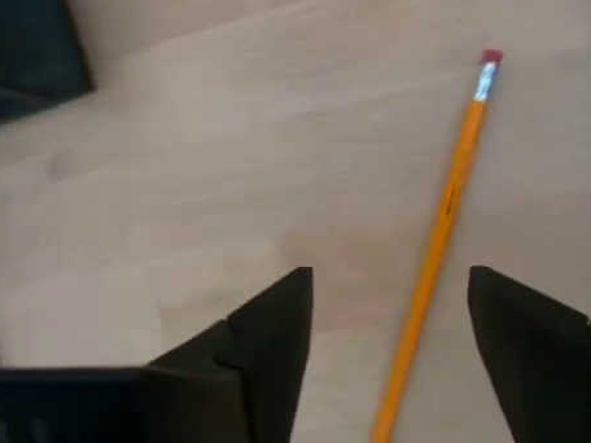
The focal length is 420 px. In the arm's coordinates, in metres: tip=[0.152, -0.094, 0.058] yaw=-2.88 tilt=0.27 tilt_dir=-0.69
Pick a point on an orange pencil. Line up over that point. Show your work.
Orange pencil: at (447, 210)
Going straight down, the gripper lands at: (401, 232)
Gap right in the picture ≈ 0.019 m
Gap up in the picture ≈ 0.009 m
Picture right, in the arm's axes = (cos(yaw), sin(yaw)) = (cos(-2.88), sin(-2.88)) = (-0.966, -0.259)
Picture up, in the arm's axes = (-sin(yaw), cos(yaw)) = (0.259, -0.966)
Move = gap right × picture right + gap up × picture up = 0.019 × (-0.966, -0.259) + 0.009 × (0.259, -0.966) = (-0.016, -0.014) m
Goal = tip + move = (0.152, -0.094) + (-0.016, -0.014) = (0.136, -0.108) m
Length of the move = √((-0.016)² + (-0.014)²) = 0.021 m
Lined up before moving (within 0.02 m)? 0.021 ≥ 0.02, so no
